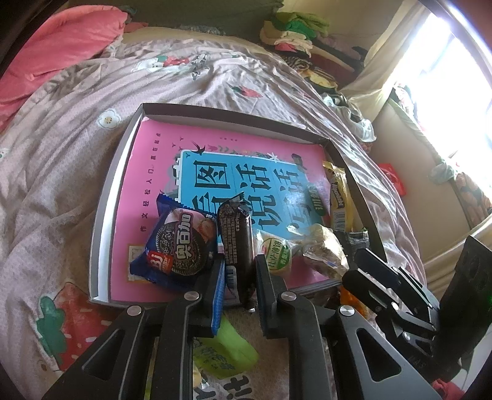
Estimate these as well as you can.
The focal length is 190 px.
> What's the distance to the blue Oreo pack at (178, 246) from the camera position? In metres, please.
0.127m
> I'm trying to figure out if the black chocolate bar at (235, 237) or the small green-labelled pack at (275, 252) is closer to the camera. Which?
The black chocolate bar
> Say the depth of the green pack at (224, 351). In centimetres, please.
10.2cm
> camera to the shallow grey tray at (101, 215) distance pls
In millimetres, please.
117mm
